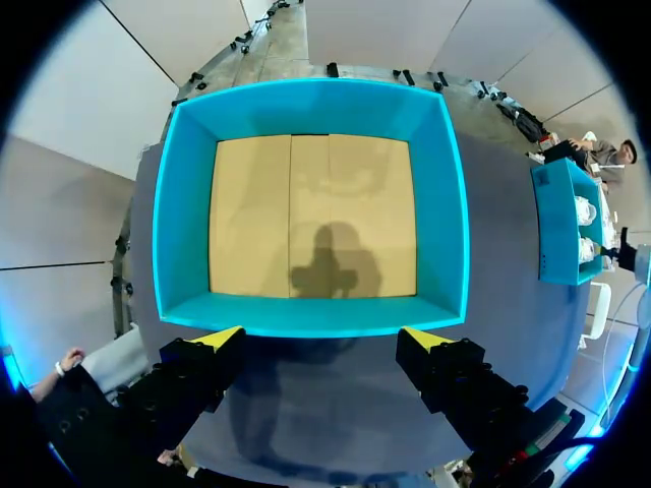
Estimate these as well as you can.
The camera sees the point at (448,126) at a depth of 205 mm.
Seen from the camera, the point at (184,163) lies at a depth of 247 mm.
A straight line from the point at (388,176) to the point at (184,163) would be 324 mm long.
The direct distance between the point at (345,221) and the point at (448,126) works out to 212 mm.
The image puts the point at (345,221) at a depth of 339 mm.
